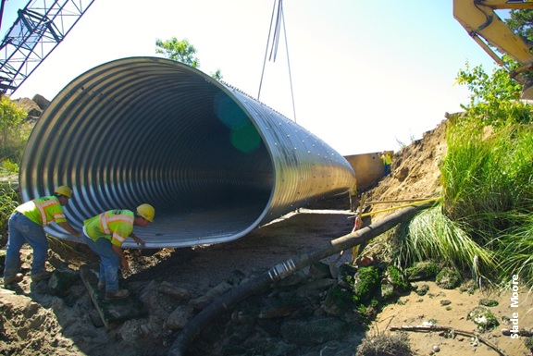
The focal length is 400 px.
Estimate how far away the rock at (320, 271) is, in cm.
497.7
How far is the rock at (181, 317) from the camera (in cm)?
450.0
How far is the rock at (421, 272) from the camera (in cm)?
453.1
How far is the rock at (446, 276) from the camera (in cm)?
432.0
